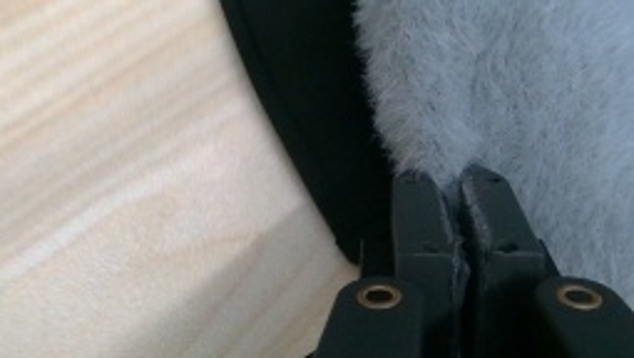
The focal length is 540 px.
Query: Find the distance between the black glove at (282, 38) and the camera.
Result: 12.5 centimetres
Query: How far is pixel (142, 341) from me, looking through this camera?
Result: 12.1 centimetres
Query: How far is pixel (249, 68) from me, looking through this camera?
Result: 12.9 centimetres
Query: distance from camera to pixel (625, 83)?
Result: 11.8 centimetres
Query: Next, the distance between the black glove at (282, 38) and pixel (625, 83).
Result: 8.1 centimetres
